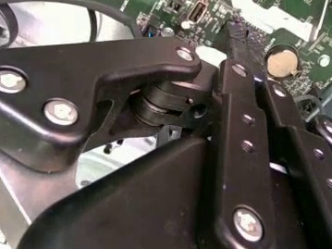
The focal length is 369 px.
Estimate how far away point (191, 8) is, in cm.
20.6
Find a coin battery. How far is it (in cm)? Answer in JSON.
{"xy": [281, 61], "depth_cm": 23.1}
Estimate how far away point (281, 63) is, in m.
0.231
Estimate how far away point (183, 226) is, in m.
0.064
